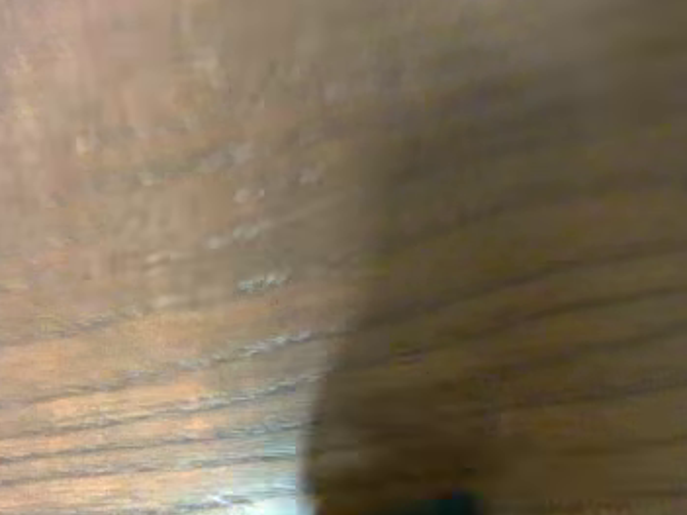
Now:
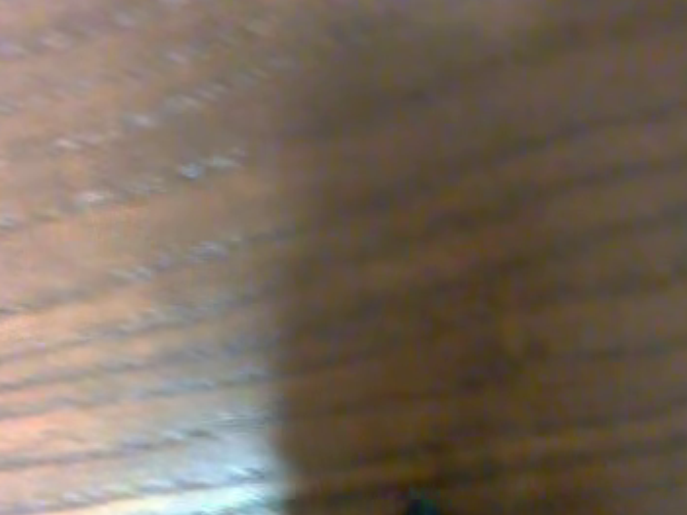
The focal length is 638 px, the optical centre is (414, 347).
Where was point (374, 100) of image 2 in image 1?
[396, 237]
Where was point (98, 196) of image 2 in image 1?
[171, 301]
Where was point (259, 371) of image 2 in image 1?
[291, 449]
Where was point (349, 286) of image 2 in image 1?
[368, 383]
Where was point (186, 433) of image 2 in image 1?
[227, 499]
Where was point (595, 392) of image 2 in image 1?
[570, 481]
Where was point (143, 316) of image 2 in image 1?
[199, 398]
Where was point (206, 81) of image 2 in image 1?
[264, 216]
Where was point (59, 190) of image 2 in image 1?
[141, 295]
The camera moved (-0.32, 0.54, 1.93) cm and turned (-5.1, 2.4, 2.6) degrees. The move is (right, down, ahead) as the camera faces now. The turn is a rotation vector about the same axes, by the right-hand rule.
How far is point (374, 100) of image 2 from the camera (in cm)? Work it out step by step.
Same point in image 1: (396, 237)
Lens distortion: small
With the camera's turn undone = (396, 237) rotated by (5.1, -2.4, -2.6) degrees = (362, 179)
Disparity in y = 179 - 100 = 79 px
Pixels from centre = 179 - 347 = -168 px
Depth = (focal length * move down - pixels from centre * move ahead) / disparity = (638 * 0.54 - (-168) * 1.93) / 79 = (344.52 - (-324.24)) / 79 = 668.76 / 79 = 8.5 cm
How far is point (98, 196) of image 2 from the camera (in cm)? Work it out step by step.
Same point in image 1: (171, 301)
Lens distortion: small
With the camera's turn undone = (171, 301) rotated by (5.1, -2.4, -2.6) degrees = (134, 254)
Disparity in y = 254 - 196 = 58 px
Pixels from centre = 254 - 347 = -93 px
Depth = (focal length * move down - pixels from centre * move ahead) / disparity = (638 * 0.54 - (-93) * 1.93) / 58 = (344.52 - (-179.49)) / 58 = 524.01 / 58 = 9.0 cm
